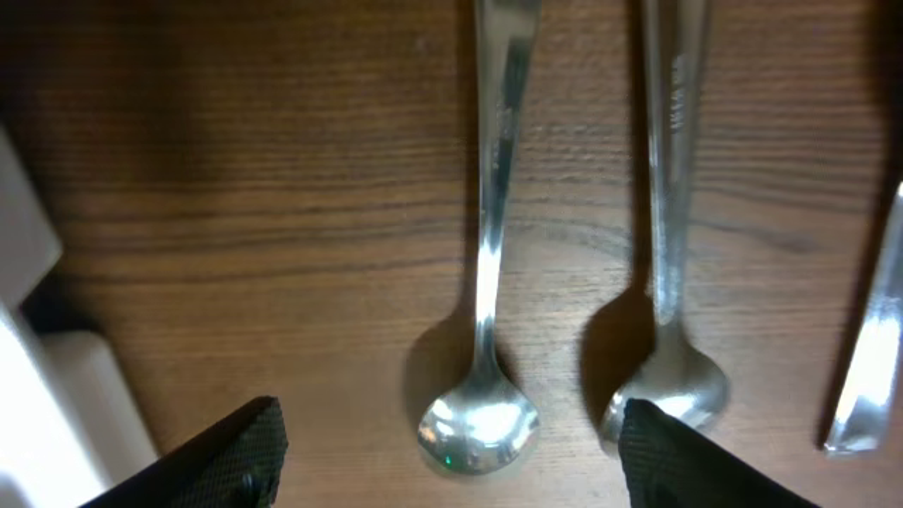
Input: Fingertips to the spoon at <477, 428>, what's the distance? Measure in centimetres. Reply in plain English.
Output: From the fingertips, the distance to the spoon at <477, 428> comes to 7.4 centimetres.
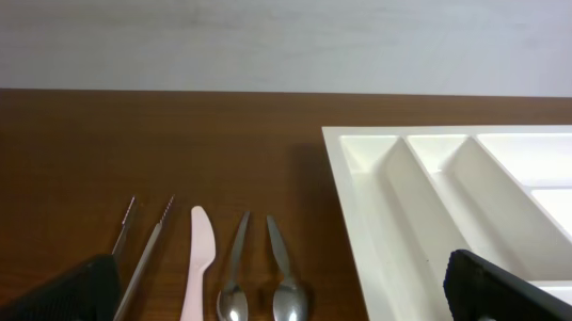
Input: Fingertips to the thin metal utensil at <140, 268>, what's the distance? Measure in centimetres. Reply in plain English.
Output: From the fingertips, the distance to the thin metal utensil at <140, 268> comes to 24.7 centimetres.
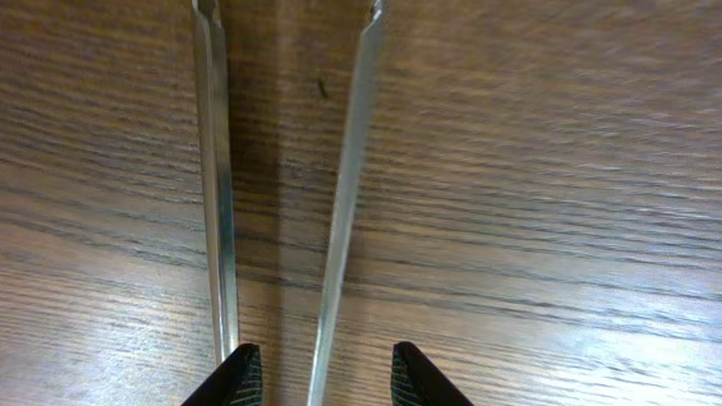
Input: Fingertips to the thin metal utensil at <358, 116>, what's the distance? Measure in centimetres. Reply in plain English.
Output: From the fingertips, the distance to the thin metal utensil at <358, 116> comes to 5.9 centimetres.
